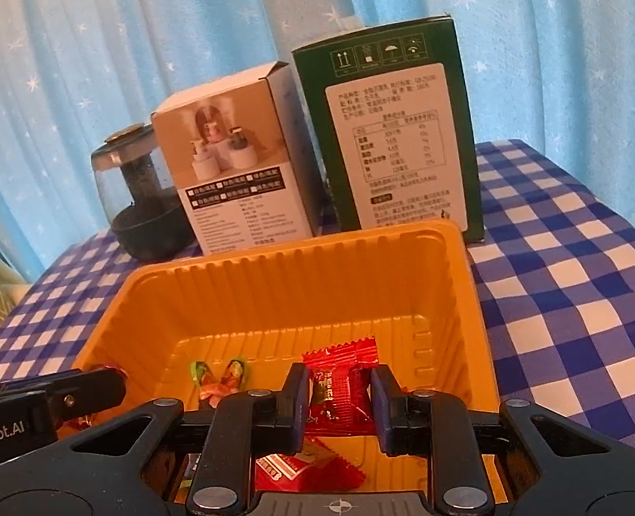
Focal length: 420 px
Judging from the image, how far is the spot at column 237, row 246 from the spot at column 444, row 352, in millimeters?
294 mm.

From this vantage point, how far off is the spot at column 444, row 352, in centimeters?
25 cm.

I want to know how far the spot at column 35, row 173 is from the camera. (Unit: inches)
38 in.

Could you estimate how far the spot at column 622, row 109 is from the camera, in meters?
0.52 m.

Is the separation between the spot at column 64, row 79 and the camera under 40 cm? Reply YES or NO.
NO.

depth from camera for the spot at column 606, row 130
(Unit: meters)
0.56 m.

